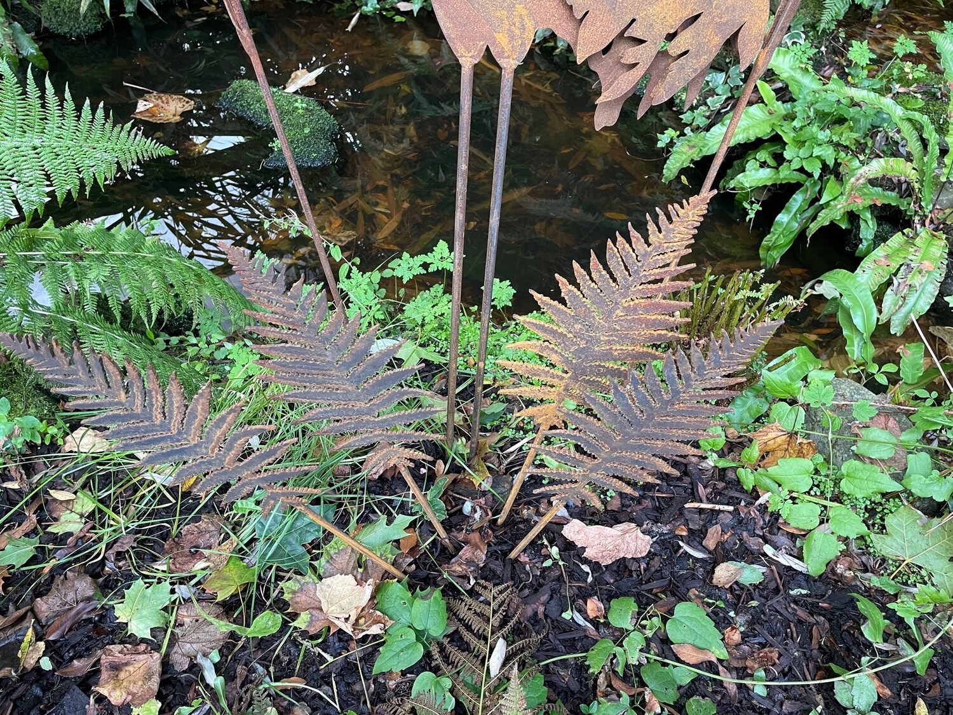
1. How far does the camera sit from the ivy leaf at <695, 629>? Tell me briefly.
Close to 63.6cm.
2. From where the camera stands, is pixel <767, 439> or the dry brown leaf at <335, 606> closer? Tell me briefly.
The dry brown leaf at <335, 606>, it seems.
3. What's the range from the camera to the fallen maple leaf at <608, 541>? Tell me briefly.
70.5cm.
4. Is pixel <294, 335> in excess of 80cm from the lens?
no
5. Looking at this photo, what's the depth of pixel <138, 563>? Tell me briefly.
About 70.1cm.
